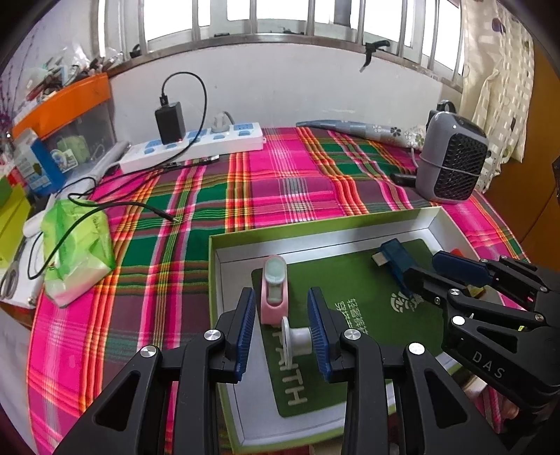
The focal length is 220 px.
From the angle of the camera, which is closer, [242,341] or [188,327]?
[242,341]

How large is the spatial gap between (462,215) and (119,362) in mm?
444

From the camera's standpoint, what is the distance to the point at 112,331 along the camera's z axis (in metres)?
0.130

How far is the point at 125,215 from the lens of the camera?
221 mm

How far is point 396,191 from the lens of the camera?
0.835 feet

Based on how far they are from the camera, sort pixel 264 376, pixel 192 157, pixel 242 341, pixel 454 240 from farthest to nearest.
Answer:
1. pixel 192 157
2. pixel 454 240
3. pixel 264 376
4. pixel 242 341

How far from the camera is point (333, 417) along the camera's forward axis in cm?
10.0

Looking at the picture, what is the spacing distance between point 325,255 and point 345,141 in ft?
0.937

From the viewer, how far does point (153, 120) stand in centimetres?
43.5

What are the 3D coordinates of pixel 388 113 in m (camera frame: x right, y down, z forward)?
(0.328, -0.375, 0.511)

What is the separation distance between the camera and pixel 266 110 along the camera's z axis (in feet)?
1.583

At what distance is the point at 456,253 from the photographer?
0.506 feet

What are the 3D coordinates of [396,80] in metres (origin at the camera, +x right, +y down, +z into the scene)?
(0.339, -0.457, 0.430)

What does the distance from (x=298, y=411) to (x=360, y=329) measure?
0.074 m

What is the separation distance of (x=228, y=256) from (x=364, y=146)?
1.095 feet

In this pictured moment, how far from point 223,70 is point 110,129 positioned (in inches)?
13.11

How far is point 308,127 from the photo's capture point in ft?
1.336

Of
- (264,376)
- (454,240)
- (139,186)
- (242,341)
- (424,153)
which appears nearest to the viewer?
(242,341)

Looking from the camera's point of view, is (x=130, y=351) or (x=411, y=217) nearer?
(x=130, y=351)

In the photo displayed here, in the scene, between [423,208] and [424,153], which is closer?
[423,208]

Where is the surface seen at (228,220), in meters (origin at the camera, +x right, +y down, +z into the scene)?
(-0.052, -0.018, 0.214)

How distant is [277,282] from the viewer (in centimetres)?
14.5

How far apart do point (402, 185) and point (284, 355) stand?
27.7 cm
